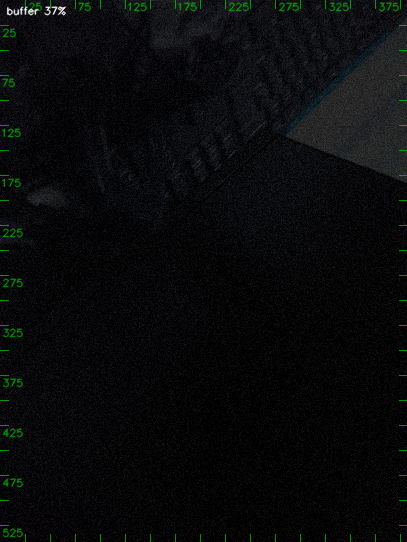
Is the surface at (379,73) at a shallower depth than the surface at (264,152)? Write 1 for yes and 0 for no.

0

